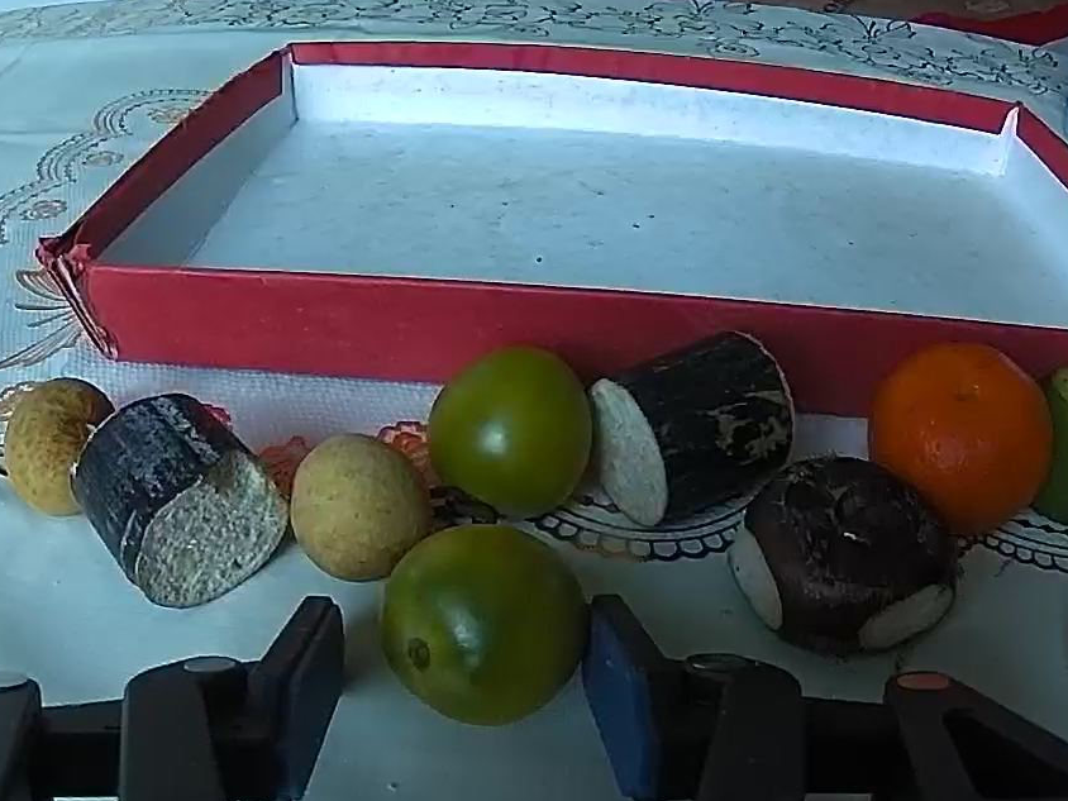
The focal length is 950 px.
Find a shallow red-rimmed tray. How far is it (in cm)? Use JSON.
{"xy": [362, 210], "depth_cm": 31.5}
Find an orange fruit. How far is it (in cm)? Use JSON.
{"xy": [961, 422], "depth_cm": 17.7}
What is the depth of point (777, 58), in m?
0.493
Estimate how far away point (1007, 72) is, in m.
0.521
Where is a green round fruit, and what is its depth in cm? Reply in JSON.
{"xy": [482, 610], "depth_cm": 13.8}
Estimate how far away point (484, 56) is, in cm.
36.2
